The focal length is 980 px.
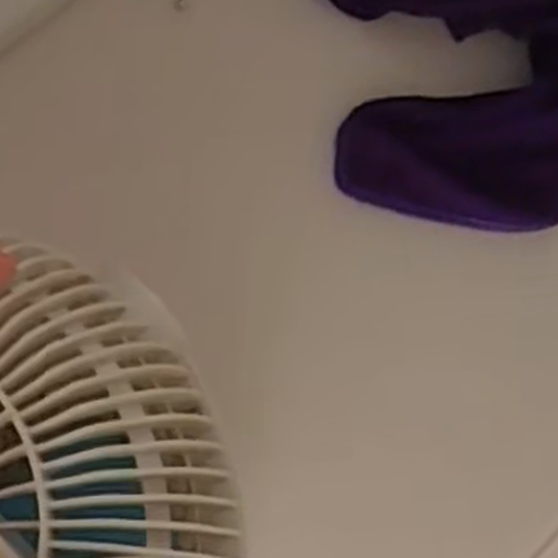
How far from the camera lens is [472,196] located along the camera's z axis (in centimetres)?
41.9

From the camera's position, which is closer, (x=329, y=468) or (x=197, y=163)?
(x=329, y=468)

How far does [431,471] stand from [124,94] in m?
0.210

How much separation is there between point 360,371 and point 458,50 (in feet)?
0.488

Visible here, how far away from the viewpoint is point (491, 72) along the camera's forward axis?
439mm

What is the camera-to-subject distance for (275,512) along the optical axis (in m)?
0.388

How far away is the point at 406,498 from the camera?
38.9 cm

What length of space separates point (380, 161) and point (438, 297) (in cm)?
6.1

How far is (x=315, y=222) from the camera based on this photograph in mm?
427

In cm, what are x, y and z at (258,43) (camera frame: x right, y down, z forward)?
(-1.0, -10.6, 44.7)

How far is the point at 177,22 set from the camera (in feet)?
1.472

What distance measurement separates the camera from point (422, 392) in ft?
1.323

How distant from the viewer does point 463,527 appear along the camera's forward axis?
0.383 metres

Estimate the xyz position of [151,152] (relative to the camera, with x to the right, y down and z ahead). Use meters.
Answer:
(-0.058, -0.057, 0.440)

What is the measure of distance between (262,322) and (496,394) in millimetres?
99

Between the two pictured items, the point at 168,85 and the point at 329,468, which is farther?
the point at 168,85

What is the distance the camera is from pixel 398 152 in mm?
419

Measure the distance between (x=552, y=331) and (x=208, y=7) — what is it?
20.7 centimetres

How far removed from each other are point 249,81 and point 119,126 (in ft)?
0.201

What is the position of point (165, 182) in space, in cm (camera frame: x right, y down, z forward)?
(-5.1, -4.3, 44.0)
